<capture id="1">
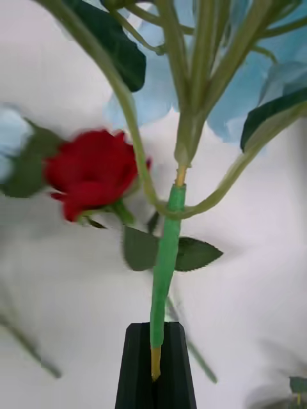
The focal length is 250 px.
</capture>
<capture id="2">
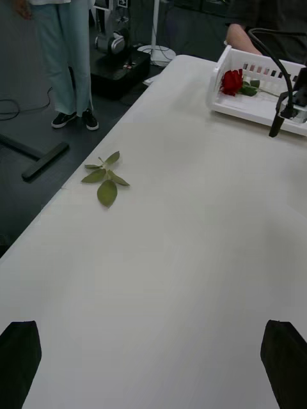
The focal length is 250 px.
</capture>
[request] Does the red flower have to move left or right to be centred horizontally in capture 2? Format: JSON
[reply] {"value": "left"}
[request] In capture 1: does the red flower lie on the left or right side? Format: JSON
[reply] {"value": "left"}
